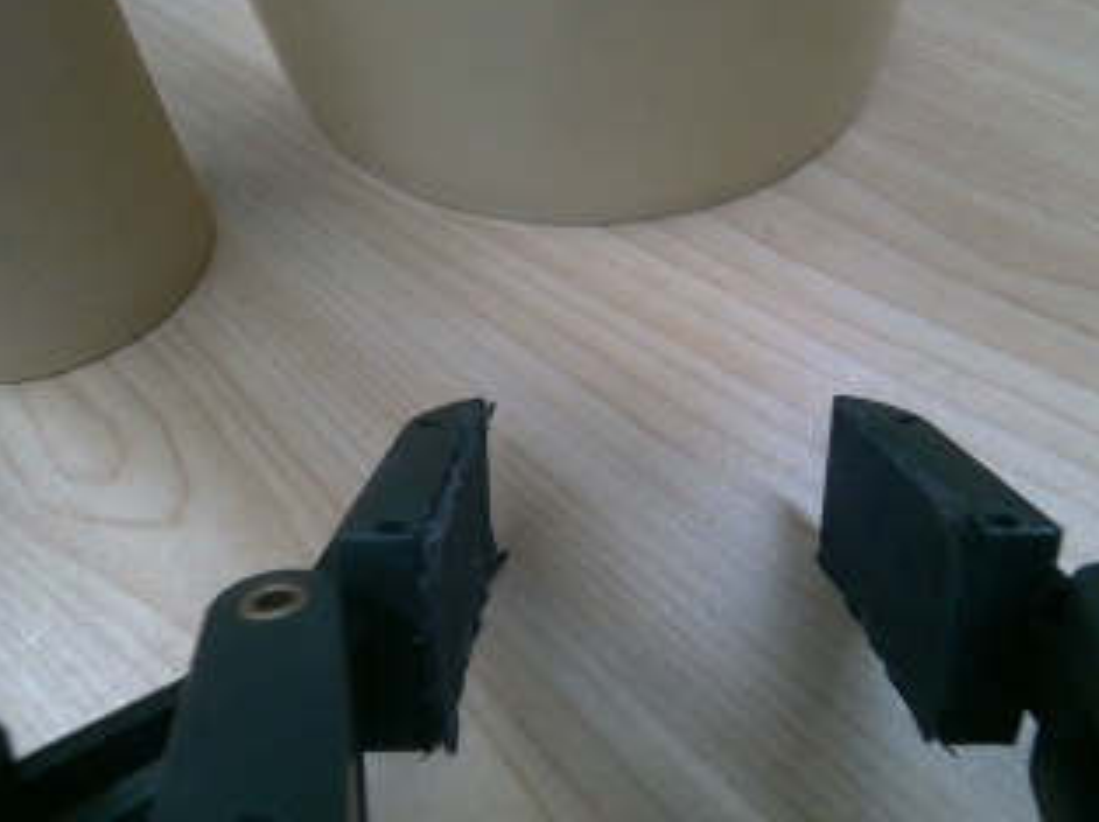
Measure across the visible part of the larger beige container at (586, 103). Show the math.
Real span ≈ 10.8 cm
Edges: (306, 103), (859, 103)
Span in the image = 859 - 306 = 553 px
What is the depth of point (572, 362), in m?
0.127
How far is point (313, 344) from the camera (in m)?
0.129
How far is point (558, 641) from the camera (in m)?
0.103
